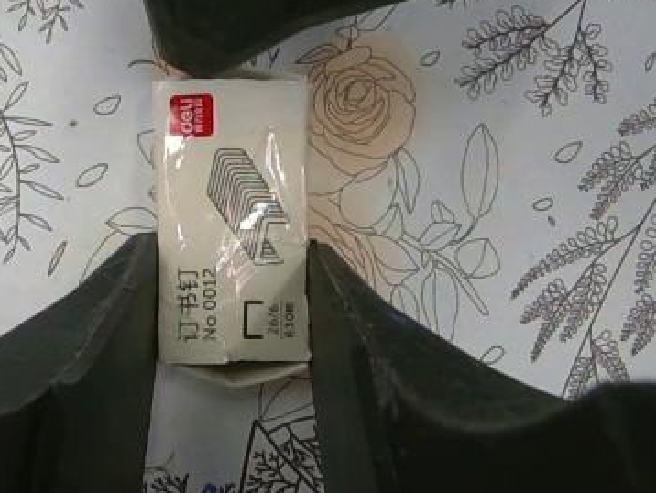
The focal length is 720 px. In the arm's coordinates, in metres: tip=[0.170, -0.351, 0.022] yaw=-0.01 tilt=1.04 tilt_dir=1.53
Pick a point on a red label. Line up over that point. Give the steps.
Red label: at (191, 112)
Where the gripper would land: (233, 256)
Offset right in the image ≈ -0.009 m
Offset up in the image ≈ 0.026 m
Image right, in the arm's axes = (cos(yaw), sin(yaw)) = (cos(-0.01), sin(-0.01)) = (1.000, -0.010)
Image up, in the arm's axes = (-sin(yaw), cos(yaw)) = (0.010, 1.000)
Move = offset right · image right + offset up · image up = -0.009 · (1.000, -0.010) + 0.026 · (0.010, 1.000) = (-0.009, 0.026) m
New position = tip + move = (0.170, -0.351) + (-0.009, 0.026) = (0.161, -0.325) m
Length of the move = √((-0.009)² + 0.026²) = 0.028 m
Already lined up (within 0.02 m)? 0.028 ≥ 0.02, so no
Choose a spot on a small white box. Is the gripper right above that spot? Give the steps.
Small white box: at (231, 136)
Where the gripper would land: (233, 256)
Offset right in the image ≈ -0.001 m
Offset up in the image ≈ 0.022 m
Image right, in the arm's axes = (cos(yaw), sin(yaw)) = (cos(-0.01), sin(-0.01)) = (1.000, -0.010)
Image up, in the arm's axes = (-sin(yaw), cos(yaw)) = (0.010, 1.000)
Move = offset right · image right + offset up · image up = -0.001 · (1.000, -0.010) + 0.022 · (0.010, 1.000) = (-0.001, 0.022) m
New position = tip + move = (0.170, -0.351) + (-0.001, 0.022) = (0.169, -0.329) m
Length of the move = √((-0.001)² + 0.022²) = 0.022 m
Lined up (within 0.02 m)? 0.022 ≥ 0.02, so no
